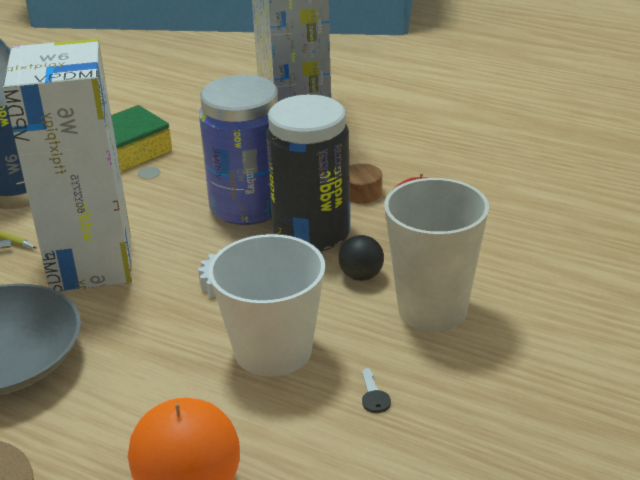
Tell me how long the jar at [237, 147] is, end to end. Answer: ~5.4in
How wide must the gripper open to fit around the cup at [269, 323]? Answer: ~3.1in
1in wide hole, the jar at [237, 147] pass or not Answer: no
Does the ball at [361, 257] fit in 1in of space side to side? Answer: no
